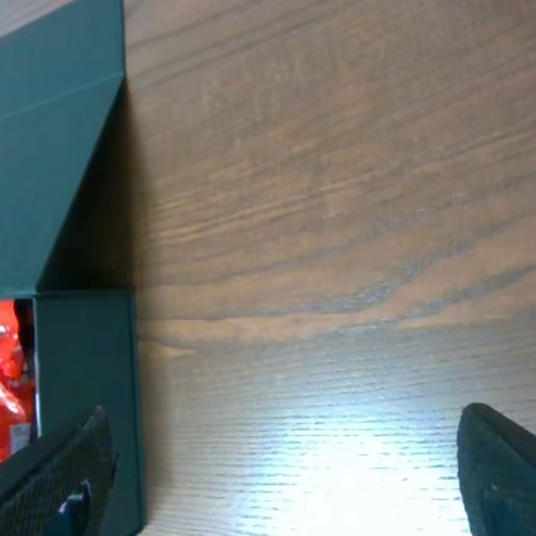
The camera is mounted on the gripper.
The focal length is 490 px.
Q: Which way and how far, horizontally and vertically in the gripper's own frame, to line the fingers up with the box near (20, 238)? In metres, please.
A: 0.18 m to the left; 0.05 m down
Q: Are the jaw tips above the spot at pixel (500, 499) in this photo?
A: yes
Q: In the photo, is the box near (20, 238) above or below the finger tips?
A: above
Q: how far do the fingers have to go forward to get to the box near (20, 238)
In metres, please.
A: approx. 0.23 m
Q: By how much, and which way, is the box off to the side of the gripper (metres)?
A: 0.18 m to the left
